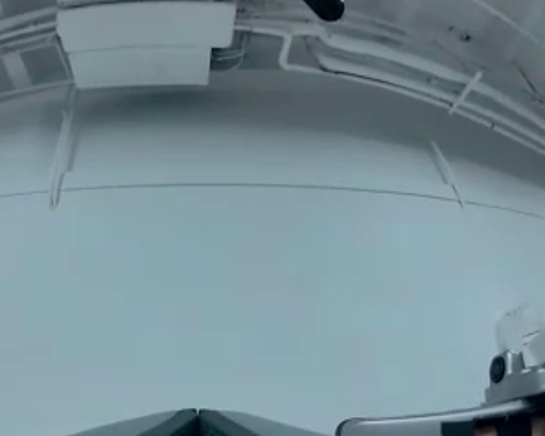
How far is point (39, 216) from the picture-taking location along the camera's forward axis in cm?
115.5

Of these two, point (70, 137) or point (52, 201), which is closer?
point (52, 201)

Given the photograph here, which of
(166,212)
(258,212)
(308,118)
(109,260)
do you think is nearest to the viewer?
(109,260)

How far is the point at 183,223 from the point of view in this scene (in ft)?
4.400

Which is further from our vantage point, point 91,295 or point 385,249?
point 385,249

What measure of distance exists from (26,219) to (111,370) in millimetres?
967

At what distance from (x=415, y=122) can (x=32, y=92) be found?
10.577 ft

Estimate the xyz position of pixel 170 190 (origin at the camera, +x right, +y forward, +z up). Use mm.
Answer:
(-541, 1448, 163)

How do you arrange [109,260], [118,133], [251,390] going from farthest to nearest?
[118,133] > [109,260] > [251,390]

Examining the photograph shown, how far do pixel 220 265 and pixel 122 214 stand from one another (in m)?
0.578

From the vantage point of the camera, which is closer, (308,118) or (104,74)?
(104,74)

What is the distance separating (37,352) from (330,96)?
2.733m

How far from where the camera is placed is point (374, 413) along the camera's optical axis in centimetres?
103.6

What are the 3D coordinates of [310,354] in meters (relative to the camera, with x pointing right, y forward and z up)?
(0.183, 1.121, -0.572)

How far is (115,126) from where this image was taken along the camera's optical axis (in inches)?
66.54

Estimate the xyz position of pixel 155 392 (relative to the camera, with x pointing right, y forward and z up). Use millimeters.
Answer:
(-422, 852, -665)

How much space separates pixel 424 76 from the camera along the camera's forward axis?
197.9 centimetres

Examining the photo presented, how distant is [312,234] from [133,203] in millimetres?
954

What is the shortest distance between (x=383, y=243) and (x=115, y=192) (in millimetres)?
1518

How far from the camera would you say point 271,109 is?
2.126 m

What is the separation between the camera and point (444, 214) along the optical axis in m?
1.930

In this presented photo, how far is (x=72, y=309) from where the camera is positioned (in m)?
0.940

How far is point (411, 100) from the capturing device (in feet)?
9.425
